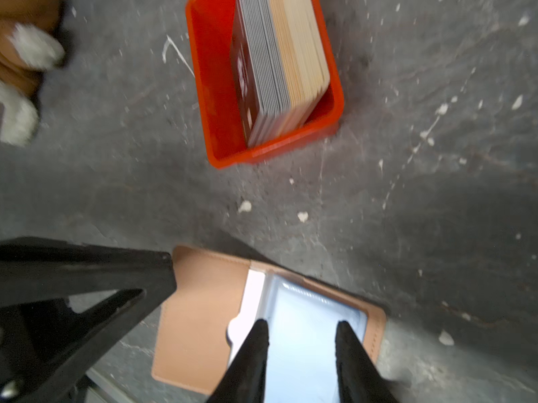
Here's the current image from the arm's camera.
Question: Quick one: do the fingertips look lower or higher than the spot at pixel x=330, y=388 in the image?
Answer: Higher

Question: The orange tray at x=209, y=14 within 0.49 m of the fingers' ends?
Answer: Yes

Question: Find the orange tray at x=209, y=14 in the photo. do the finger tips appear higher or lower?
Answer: Lower

